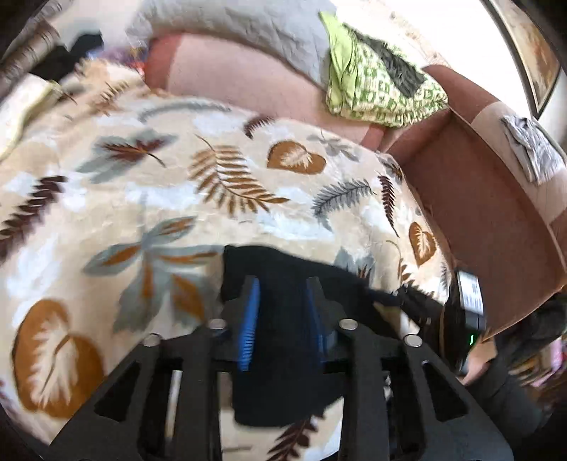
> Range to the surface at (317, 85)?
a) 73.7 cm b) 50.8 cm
b) 50.8 cm
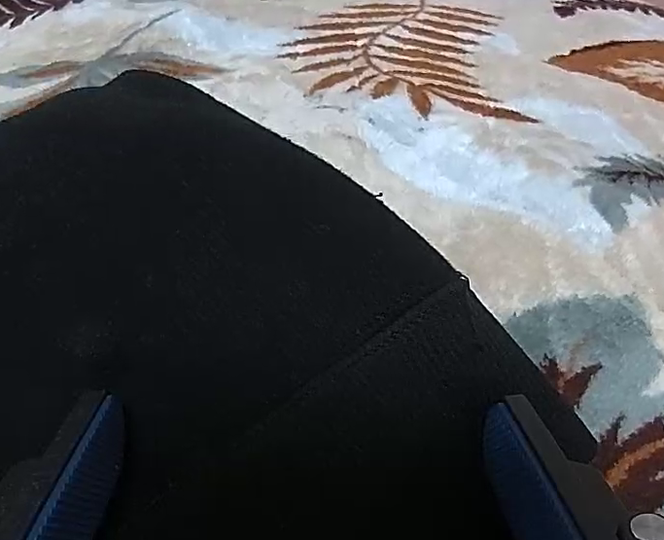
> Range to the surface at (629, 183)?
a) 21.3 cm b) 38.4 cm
a) 21.3 cm
